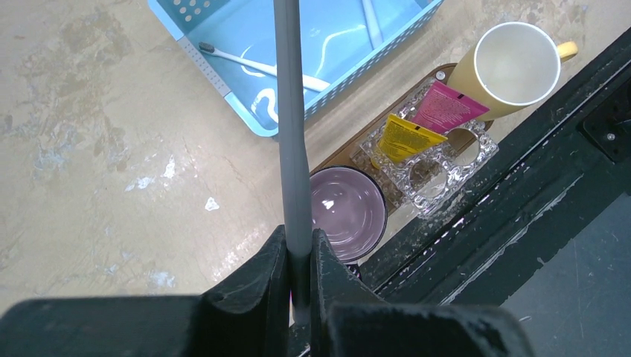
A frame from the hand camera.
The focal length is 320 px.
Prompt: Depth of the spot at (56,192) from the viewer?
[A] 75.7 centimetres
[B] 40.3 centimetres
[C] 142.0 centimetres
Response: B

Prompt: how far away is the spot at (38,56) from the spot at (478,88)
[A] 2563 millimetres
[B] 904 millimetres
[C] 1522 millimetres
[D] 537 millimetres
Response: D

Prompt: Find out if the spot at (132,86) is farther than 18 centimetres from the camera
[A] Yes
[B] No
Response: A

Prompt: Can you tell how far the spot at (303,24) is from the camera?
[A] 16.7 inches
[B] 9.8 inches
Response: A

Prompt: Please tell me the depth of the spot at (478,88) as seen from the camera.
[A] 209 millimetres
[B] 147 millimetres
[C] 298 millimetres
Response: C

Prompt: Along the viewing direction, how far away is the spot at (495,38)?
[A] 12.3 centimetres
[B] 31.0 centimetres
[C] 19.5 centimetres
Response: B

